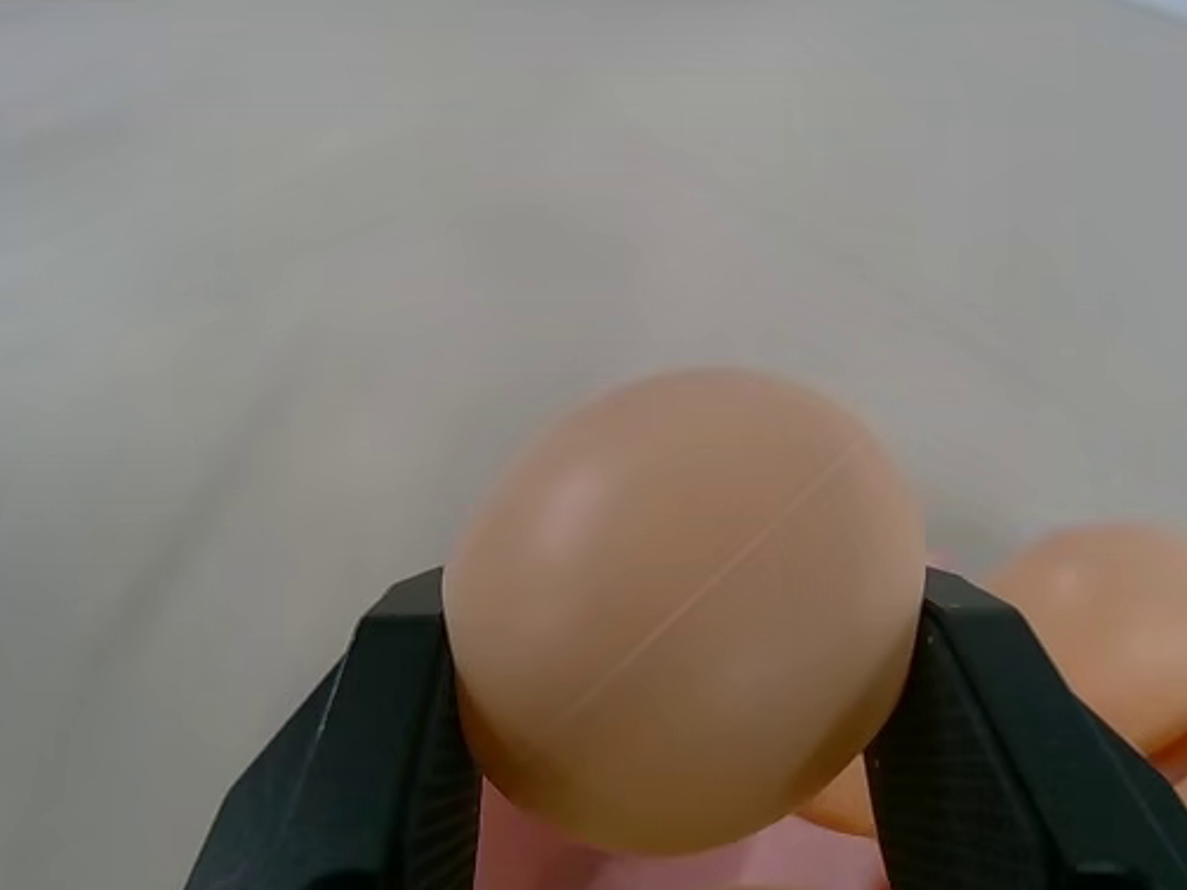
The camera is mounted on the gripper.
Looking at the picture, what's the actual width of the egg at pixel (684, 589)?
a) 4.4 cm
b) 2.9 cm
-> a
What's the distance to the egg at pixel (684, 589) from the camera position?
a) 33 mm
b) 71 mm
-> b
